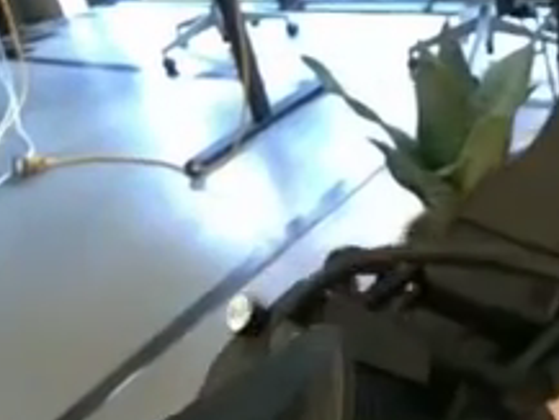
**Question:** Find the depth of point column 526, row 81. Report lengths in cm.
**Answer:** 60 cm.

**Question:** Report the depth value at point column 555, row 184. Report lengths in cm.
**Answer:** 32 cm.

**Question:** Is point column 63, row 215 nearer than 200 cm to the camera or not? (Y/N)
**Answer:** N.

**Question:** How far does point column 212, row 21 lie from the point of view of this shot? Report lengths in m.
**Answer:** 4.36 m.

